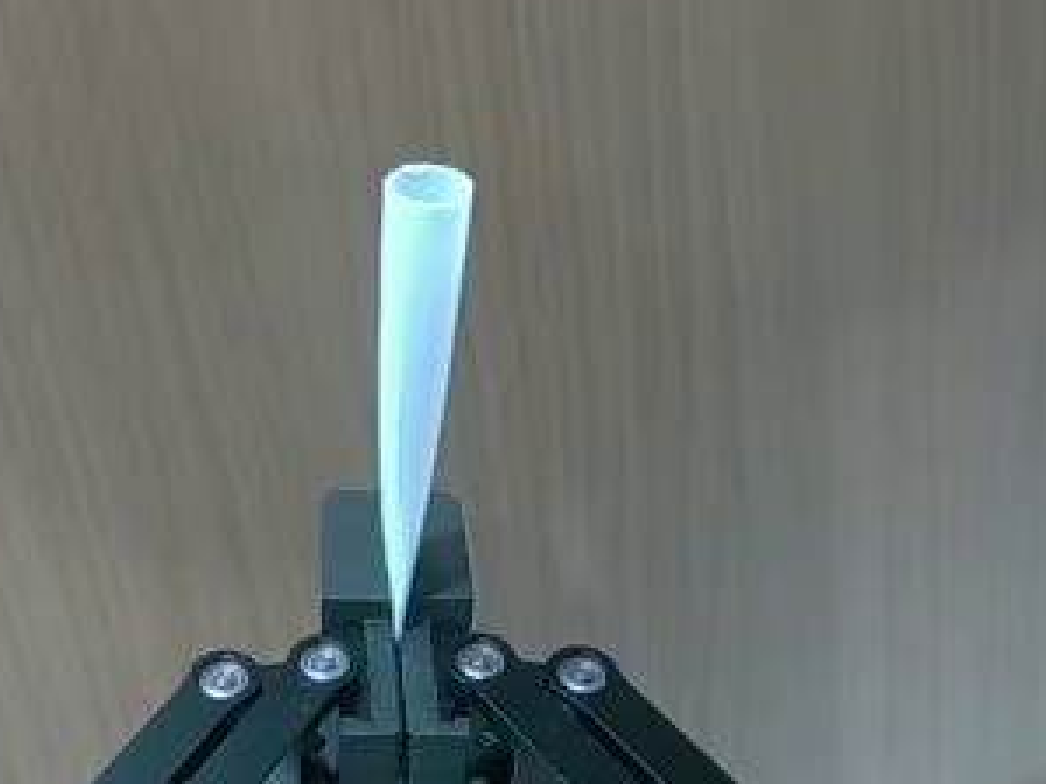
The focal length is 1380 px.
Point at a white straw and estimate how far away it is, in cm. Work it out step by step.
Position in the image: (428, 197)
Edge pixels: (387, 560), (431, 167)
Size in the image = √((431 - 387)² + (560 - 167)²) = 395 px
True size ≈ 4.9 cm
Depth = focal length × true size / size in the image = 1380 × 4.9 / 395 = 17.1 cm
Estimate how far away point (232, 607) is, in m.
0.277
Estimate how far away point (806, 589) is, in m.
0.344
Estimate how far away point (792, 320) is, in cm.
31.6
